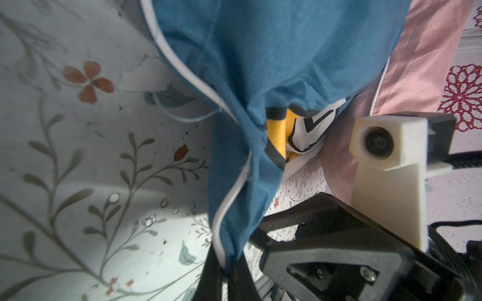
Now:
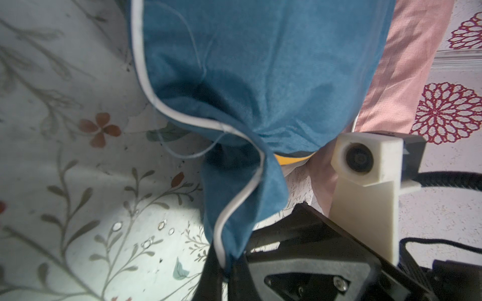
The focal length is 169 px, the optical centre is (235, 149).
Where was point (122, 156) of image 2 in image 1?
[116, 116]
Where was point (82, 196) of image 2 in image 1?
[71, 158]
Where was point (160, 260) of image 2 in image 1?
[164, 242]
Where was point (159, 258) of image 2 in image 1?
[163, 239]
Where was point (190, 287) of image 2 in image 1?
[197, 274]
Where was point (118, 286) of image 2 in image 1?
[118, 265]
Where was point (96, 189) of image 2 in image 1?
[87, 151]
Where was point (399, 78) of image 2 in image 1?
[425, 50]
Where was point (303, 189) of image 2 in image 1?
[315, 180]
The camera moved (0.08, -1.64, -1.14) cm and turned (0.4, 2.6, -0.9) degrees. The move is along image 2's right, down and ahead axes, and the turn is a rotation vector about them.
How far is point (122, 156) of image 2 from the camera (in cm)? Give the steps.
Same point in image 1: (116, 116)
Lens distortion: small
Without the rotation = (116, 116) rotated by (-0.4, -2.6, 0.9) degrees = (105, 114)
Parallax in y = 114 - 156 = -42 px
Pixels from centre = 114 - 149 = -35 px
Depth = (focal length × move down - pixels from centre × move ahead) / parallax = (169 × (-1.64) - (-35) × (-1.14)) / (-42) = (-277.16 - 39.9) / (-42) = -317.06 / (-42) = 7.5 cm
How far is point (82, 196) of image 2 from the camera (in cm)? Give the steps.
Same point in image 1: (71, 158)
Lens distortion: small
Without the rotation = (71, 158) rotated by (-0.4, -2.6, 0.9) degrees = (55, 157)
Parallax in y = 157 - 196 = -39 px
Pixels from centre = 157 - 149 = 8 px
Depth = (focal length × move down - pixels from centre × move ahead) / parallax = (169 × (-1.64) - 8 × (-1.14)) / (-39) = (-277.16 - (-9.12)) / (-39) = -268.04 / (-39) = 6.9 cm
